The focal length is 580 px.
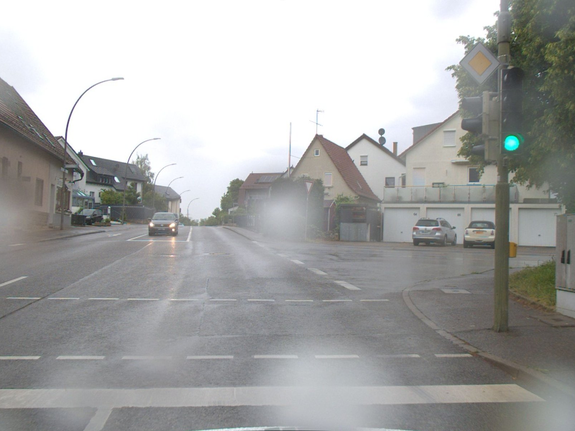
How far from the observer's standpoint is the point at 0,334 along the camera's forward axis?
23.9 ft

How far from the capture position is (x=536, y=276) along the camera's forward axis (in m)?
11.5

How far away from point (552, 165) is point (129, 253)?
48.1 feet

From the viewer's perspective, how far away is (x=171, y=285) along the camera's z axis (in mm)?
12330

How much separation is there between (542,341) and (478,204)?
31213mm

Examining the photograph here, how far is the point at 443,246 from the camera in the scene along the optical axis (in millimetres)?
32390

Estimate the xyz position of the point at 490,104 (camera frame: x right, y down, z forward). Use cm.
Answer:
(450, -235, 1293)

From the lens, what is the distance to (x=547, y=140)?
1113cm

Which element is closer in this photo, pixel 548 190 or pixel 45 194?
pixel 548 190

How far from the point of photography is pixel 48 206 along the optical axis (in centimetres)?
3840

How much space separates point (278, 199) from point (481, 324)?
30.0 m

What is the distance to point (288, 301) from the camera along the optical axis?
1029 cm

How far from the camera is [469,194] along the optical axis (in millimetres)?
42385

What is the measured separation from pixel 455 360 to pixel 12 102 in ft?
131

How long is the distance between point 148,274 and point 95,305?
4467mm

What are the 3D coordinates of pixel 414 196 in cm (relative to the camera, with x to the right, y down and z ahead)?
(850, -123, 3895)

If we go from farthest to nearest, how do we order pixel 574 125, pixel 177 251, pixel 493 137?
1. pixel 177 251
2. pixel 493 137
3. pixel 574 125

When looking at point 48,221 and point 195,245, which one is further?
point 48,221

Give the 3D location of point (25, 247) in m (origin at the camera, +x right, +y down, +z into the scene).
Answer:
(-10.22, 1.18, 22.50)

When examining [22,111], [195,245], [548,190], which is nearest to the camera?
[548,190]

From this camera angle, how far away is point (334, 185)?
201 feet

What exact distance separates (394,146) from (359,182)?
14.3 meters

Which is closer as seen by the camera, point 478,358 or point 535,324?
point 478,358
